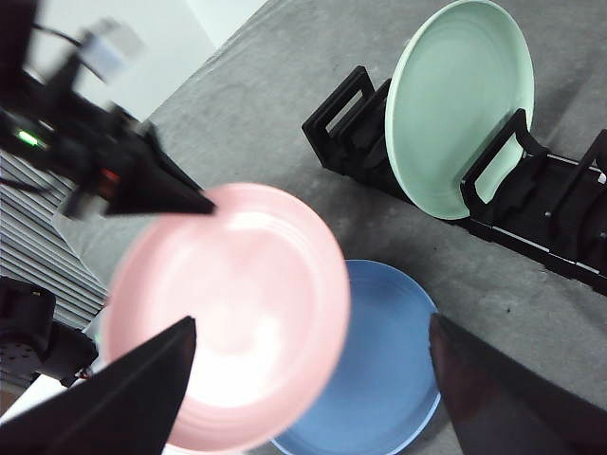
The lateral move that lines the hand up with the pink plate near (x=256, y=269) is 45 mm to the left.
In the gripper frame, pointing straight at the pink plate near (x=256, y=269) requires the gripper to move down.
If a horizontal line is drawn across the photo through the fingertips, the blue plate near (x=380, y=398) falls below it.
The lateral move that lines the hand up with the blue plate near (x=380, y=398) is 63 mm to the right.
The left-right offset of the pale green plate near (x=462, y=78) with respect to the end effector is 145 mm to the right.
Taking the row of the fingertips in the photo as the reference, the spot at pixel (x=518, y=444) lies below it.
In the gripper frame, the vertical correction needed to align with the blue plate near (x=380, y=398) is 215 mm down.
